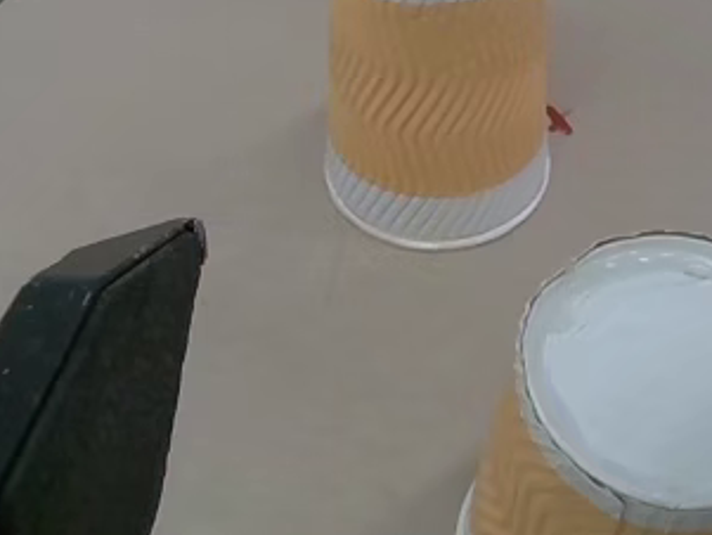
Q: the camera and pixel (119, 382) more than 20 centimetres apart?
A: no
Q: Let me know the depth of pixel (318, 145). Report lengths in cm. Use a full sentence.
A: From the viewpoint of this photo, pixel (318, 145) is 30.0 centimetres away.
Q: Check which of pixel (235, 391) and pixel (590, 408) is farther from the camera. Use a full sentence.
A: Of pixel (235, 391) and pixel (590, 408), the more remote from the camera is pixel (235, 391).
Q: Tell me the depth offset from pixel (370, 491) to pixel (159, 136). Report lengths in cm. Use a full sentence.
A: The camera's distance to pixel (159, 136) is greater than its distance to pixel (370, 491) by 8.3 centimetres.
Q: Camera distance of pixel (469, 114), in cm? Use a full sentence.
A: The range from the camera to pixel (469, 114) is 23.5 centimetres.
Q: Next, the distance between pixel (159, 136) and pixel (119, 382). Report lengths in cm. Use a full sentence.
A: Pixel (159, 136) and pixel (119, 382) are 23.8 centimetres apart.
